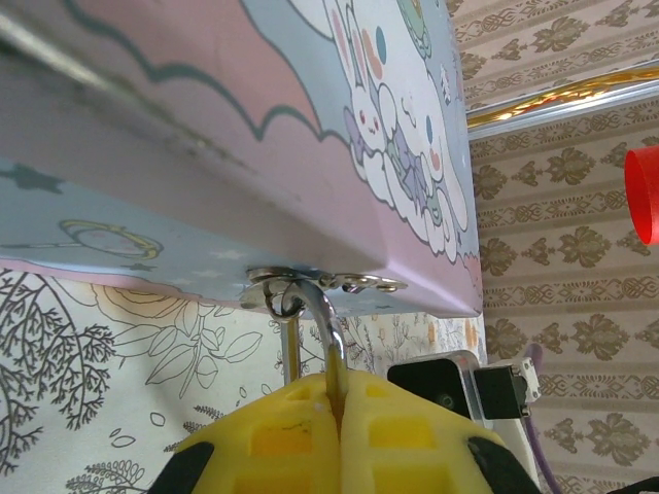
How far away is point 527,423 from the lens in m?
0.19

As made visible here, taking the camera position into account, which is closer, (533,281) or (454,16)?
(454,16)

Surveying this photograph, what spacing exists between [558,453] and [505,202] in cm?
40.7

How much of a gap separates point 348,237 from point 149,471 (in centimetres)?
8.8

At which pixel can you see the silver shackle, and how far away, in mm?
[327, 320], 79 mm

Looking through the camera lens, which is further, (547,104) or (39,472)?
(547,104)

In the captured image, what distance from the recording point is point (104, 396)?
9.6cm

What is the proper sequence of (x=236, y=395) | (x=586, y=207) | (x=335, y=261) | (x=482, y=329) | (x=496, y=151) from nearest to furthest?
1. (x=335, y=261)
2. (x=236, y=395)
3. (x=482, y=329)
4. (x=586, y=207)
5. (x=496, y=151)

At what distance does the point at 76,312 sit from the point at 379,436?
0.07m

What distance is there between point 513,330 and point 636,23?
1.563 feet

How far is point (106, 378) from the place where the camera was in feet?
0.32

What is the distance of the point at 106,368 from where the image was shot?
98 millimetres

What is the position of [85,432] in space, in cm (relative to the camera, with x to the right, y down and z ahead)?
(-5.7, 4.3, 9.2)

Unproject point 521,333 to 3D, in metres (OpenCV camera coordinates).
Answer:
(0.307, 0.141, 0.650)

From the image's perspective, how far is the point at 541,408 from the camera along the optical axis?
0.61 metres

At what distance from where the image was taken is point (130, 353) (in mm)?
104

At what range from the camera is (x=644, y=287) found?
58.7 centimetres

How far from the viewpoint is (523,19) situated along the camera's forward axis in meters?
0.54
